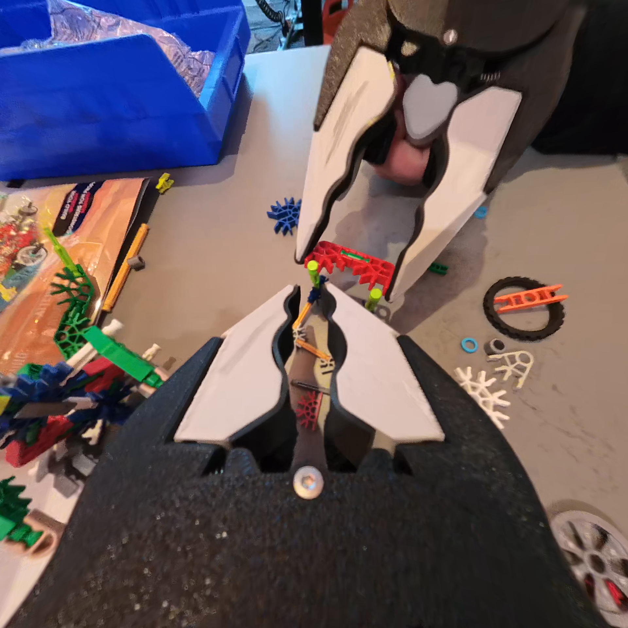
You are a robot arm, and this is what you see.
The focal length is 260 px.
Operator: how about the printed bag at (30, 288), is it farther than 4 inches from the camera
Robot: Yes
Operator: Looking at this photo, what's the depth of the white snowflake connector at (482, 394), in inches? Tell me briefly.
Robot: Depth: 6.1 inches.
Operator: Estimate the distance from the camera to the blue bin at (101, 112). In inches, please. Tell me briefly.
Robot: 8.7 inches, roughly.
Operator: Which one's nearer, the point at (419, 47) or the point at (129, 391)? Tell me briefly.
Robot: That's the point at (419, 47).
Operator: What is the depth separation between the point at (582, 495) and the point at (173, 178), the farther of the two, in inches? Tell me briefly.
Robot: 5.4 inches farther.
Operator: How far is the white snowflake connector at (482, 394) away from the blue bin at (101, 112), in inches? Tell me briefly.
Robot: Straight line: 14.1 inches.
